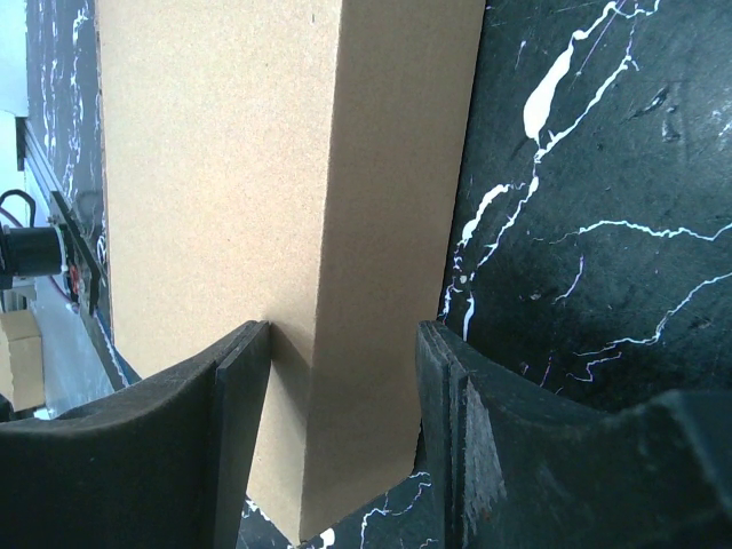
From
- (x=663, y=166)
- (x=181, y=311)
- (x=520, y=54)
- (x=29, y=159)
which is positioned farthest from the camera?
(x=29, y=159)

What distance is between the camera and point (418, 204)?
0.14 meters

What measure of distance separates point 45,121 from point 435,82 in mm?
681

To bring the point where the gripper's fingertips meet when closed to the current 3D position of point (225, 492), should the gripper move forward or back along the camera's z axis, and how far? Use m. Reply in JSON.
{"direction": "back", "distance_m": 0.049}

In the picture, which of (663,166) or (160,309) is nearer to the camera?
(663,166)

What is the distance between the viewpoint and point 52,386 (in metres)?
0.85

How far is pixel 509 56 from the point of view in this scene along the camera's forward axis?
142 mm

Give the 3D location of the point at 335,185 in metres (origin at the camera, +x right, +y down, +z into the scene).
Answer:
(-0.008, -0.025, 0.119)

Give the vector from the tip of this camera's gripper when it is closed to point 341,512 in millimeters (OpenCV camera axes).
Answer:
(-1, 69, 14)

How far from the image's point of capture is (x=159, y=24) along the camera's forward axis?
17.8cm

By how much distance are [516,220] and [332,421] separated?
89mm

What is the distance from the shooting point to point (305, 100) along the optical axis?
0.12 m

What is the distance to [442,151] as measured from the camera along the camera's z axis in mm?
146

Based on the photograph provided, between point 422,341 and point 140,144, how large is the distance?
163 millimetres

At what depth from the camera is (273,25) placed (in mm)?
126

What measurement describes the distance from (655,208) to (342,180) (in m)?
0.08

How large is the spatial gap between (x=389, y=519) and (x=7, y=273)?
1.781ft

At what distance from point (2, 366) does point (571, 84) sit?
1.14 meters

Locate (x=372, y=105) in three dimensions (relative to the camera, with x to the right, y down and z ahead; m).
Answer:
(0.001, -0.047, 0.121)

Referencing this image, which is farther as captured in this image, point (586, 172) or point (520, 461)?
point (586, 172)

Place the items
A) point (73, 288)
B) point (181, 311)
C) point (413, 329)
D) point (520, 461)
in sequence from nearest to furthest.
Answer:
point (520, 461)
point (413, 329)
point (181, 311)
point (73, 288)

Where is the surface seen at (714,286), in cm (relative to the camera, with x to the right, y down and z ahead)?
(8.7, 0.2, 11.2)

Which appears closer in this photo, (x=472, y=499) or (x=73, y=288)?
(x=472, y=499)

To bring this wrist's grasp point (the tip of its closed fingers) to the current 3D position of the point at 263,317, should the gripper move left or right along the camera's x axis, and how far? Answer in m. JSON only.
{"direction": "left", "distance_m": 0.026}

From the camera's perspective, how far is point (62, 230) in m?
0.56

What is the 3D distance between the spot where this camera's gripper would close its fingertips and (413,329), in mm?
28

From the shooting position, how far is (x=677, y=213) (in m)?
0.12
